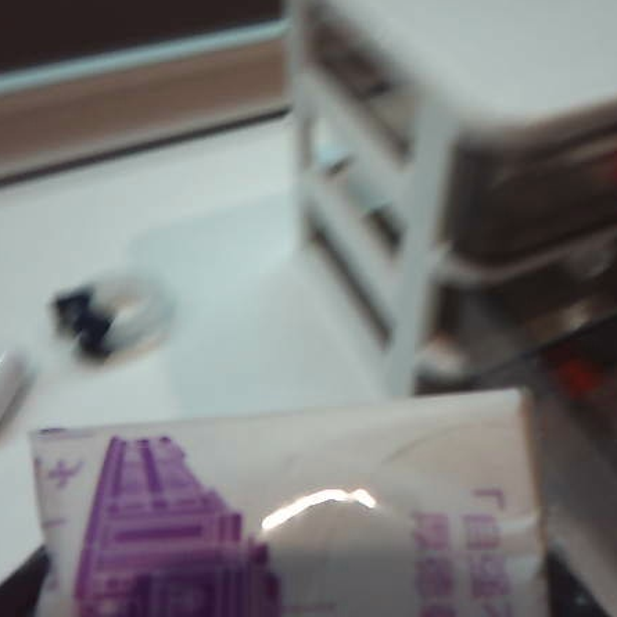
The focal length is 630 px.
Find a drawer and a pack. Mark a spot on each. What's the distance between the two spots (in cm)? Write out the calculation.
Drawer: at (501, 133), depth: about 17.6 cm
Pack: at (294, 520), depth: about 8.6 cm
Difference across the image: about 8.9 cm
Depth difference = 17.6 - 8.6 = 9.0 cm
Straight-line distance = sqrt(difference across the image^2 + depth difference^2) = sqrt(8.9^2 + 9.0^2) = 12.7 cm
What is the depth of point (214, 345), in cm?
32.0
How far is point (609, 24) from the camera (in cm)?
21.3
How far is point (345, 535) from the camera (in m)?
0.09
